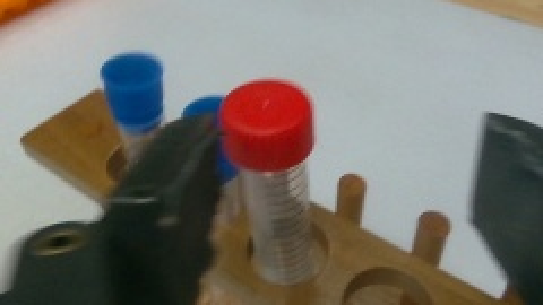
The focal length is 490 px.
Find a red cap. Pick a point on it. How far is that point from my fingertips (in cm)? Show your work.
Where the fingertips would meet: pixel (336, 152), depth: about 11.2 cm
Red cap: pixel (268, 107), depth: about 10.7 cm
Ahead = object depth - fingertip depth = 10.7 - 11.2 = -0.5 cm
Right of the fingertips: about -1.5 cm
Down from the fingertips: about -1.0 cm
Total distance = sqrt(ahead^2 + right^2 + down^2) = sqrt((-0.5)^2 + (-1.5)^2 + (-1.0)^2) = 1.9 cm
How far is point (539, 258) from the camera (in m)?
0.08
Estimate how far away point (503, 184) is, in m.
0.09
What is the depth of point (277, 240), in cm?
12.1
